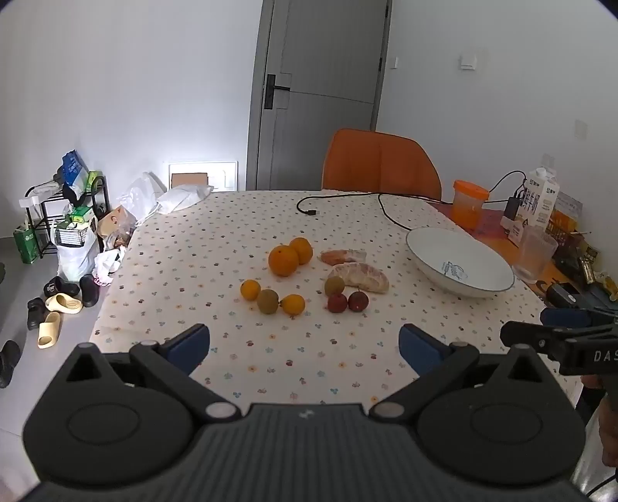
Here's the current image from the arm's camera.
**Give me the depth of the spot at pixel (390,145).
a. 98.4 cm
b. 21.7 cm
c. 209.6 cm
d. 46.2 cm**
a

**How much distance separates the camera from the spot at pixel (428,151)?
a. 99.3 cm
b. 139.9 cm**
b

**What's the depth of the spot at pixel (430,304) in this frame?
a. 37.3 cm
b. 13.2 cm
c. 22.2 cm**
a

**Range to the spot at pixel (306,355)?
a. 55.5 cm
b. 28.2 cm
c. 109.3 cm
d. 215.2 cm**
b

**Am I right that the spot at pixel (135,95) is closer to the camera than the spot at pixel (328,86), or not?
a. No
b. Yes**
b

